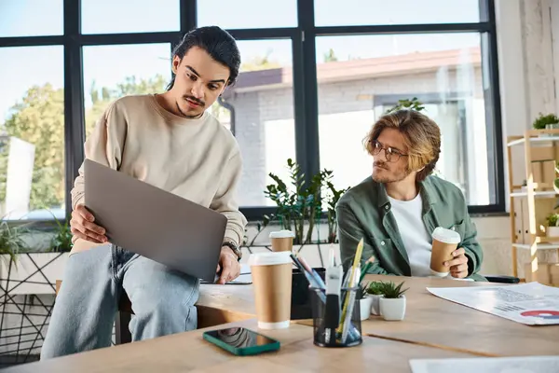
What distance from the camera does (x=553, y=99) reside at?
4.35m

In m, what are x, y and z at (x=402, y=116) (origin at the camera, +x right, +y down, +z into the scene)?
(0.48, -0.28, 2.22)

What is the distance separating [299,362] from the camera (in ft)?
2.57

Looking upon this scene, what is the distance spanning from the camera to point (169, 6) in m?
4.43

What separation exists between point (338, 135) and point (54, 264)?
2.25 meters

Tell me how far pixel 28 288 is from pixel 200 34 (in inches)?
102

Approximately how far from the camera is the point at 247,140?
4418 mm

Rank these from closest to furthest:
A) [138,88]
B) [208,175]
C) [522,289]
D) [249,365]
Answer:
[249,365] → [522,289] → [208,175] → [138,88]

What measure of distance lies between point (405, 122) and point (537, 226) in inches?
90.9

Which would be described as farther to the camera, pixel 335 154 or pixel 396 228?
pixel 335 154

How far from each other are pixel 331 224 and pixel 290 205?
326 mm

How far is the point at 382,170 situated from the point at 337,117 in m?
2.37

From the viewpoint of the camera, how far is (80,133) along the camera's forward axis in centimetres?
429

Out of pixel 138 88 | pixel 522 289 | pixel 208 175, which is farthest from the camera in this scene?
pixel 138 88

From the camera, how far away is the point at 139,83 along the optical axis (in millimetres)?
4398

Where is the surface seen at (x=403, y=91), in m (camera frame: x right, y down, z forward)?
(0.99, -0.75, 4.51)

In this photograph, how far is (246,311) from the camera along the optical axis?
1181 mm

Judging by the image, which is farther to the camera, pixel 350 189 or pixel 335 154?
pixel 335 154

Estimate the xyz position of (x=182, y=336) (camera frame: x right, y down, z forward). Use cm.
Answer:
(-16, 25, 95)

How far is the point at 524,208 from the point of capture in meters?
4.04

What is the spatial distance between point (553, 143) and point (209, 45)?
3283mm

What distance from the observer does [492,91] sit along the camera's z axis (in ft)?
14.7
